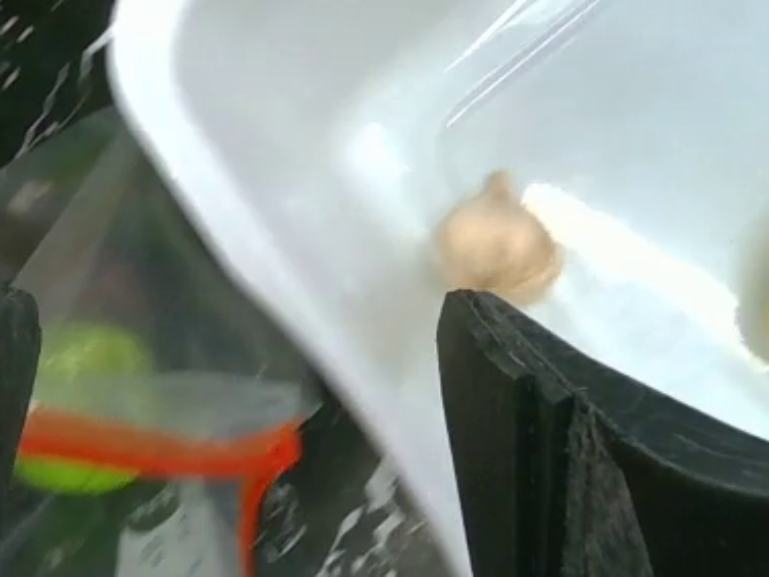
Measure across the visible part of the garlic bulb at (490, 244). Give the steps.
Physical size ≈ 4.7 cm
Edges: (456, 206), (539, 299)
Size in the image = sqrt((539 - 456)^2 + (299 - 206)^2) = 125 px
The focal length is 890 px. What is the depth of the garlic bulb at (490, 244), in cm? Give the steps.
Depth = focal length * physical size / size in the image = 890 * 4.7 / 125 = 33.5 cm
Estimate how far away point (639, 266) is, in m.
0.34
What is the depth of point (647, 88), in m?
0.35
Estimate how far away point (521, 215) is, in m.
0.33
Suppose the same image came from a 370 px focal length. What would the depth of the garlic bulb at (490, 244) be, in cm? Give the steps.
Depth = focal length * physical size / size in the image = 370 * 4.7 / 125 = 13.9 cm
